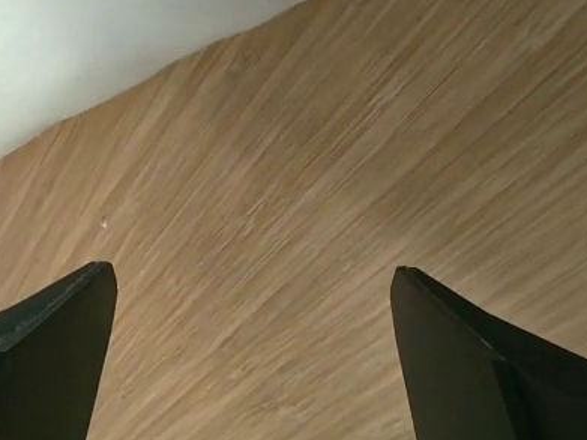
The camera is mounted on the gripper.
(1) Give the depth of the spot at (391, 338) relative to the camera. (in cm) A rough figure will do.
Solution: Depth: 20 cm.
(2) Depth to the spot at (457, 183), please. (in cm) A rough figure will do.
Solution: Looks like 17 cm.
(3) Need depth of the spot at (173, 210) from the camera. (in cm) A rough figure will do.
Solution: The spot at (173, 210) sits about 22 cm away.
